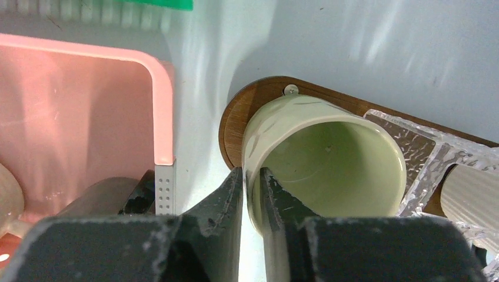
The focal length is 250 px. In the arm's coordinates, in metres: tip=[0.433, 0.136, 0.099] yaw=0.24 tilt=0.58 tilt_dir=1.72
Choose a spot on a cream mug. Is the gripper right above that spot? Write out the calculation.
Cream mug: at (331, 155)
Going straight down, the gripper lands at: (247, 148)
Gap right in the picture ≈ 0.067 m
Gap up in the picture ≈ -0.010 m
Picture right, in the arm's axes = (cos(yaw), sin(yaw)) = (cos(0.24), sin(0.24)) = (0.971, 0.238)
Picture up, in the arm's axes = (-sin(yaw), cos(yaw)) = (-0.238, 0.971)
Move = gap right · picture right + gap up · picture up = 0.067 · (0.971, 0.238) + (-0.010) · (-0.238, 0.971) = (0.067, 0.006) m
Goal = tip + move = (0.433, 0.136) + (0.067, 0.006) = (0.500, 0.142) m
Distance to move = √(0.067² + 0.006²) = 0.067 m
Lined up (within 0.02 m)? 0.067 ≥ 0.02, so no
